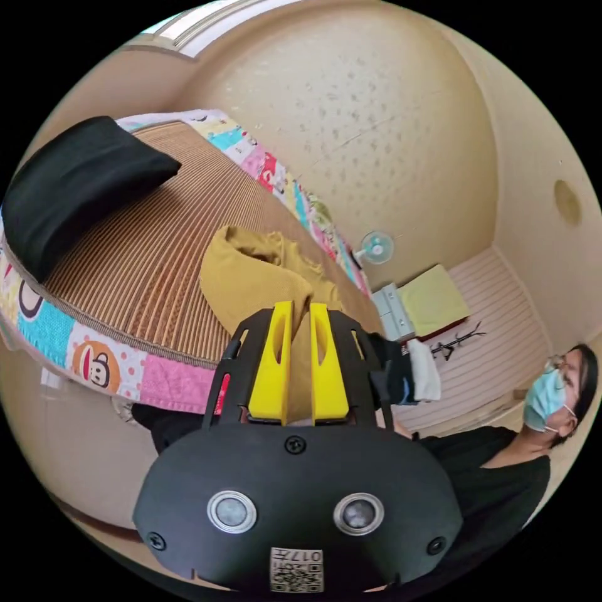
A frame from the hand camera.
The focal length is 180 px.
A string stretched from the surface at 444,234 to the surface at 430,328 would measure 154 cm.
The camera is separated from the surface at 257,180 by 86 cm.
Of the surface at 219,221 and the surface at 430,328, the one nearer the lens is the surface at 219,221.
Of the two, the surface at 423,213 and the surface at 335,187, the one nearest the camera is the surface at 335,187.
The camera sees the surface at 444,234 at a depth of 216 cm.
